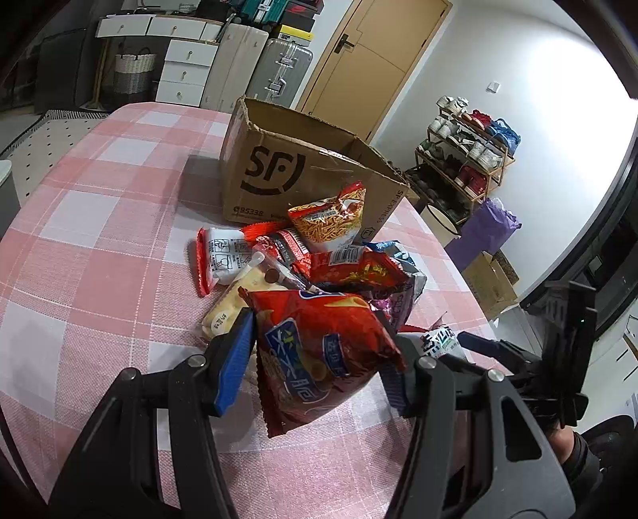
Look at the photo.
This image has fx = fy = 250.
Question: Estimate how far from the lens the open cardboard box at (x=278, y=175) is. In meters, please. Answer in JSON.
Answer: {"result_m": 0.251}

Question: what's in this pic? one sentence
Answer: A gripper with blue-tipped jaws is in front of a pile of snack packets and a cardboard box on a checked tablecloth.

Question: distance from camera to the red chip bag at (x=319, y=355) (meters)? Answer in JSON.
Answer: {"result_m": 0.090}

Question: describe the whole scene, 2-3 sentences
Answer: A table with a pink and white checked cloth holds a cardboard box and a heap of colorful snack packets, with black gripper jaws in the foreground. Behind it are suitcases, a white drawer unit, a wooden door and a rack of shoes. The view is curved at the edges, like a wide-angle lens.

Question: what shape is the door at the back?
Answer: It's rectangular.

